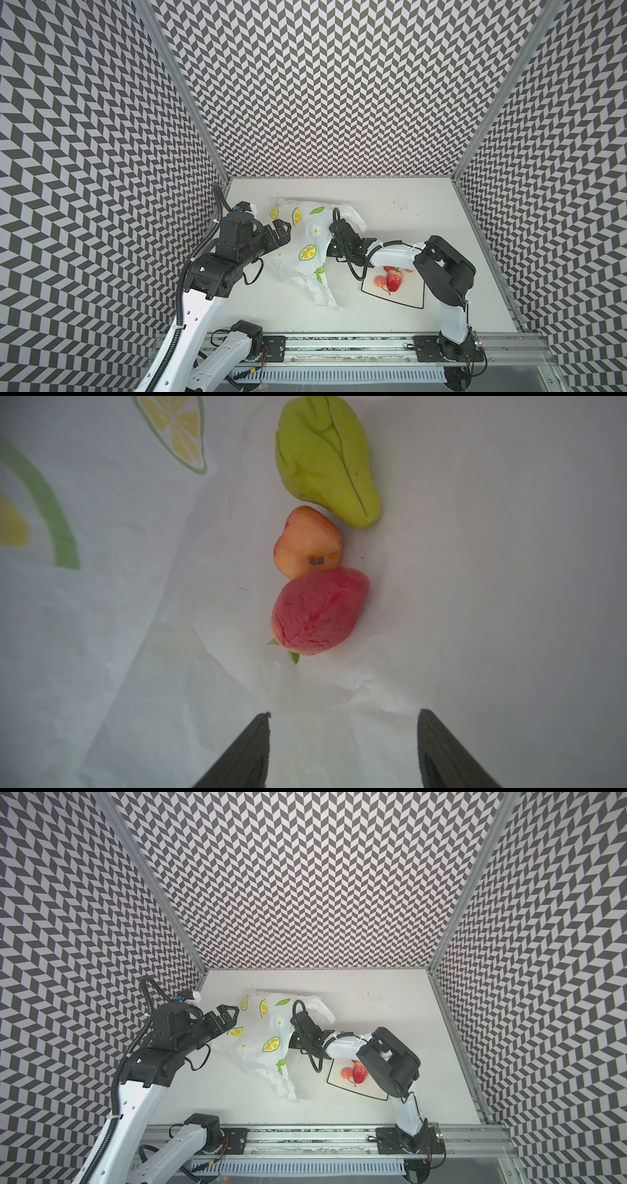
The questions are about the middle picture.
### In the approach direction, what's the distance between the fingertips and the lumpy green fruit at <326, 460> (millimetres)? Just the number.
102

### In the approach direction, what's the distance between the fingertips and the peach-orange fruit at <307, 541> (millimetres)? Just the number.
88

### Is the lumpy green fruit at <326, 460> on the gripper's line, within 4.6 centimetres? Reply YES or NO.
NO

